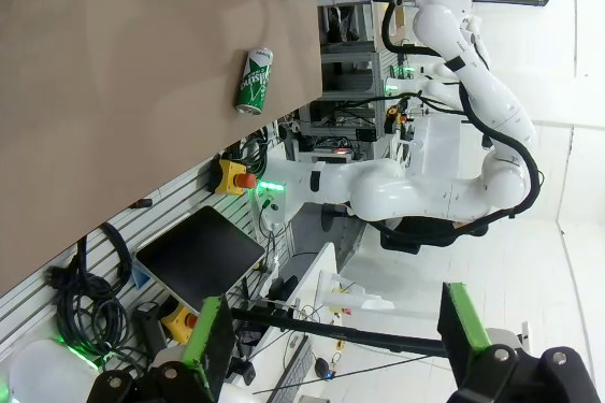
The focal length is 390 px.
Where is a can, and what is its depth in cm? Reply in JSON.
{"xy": [256, 81], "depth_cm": 73.1}
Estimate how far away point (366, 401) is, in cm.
258.6
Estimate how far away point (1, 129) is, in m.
0.317
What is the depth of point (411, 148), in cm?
292.0
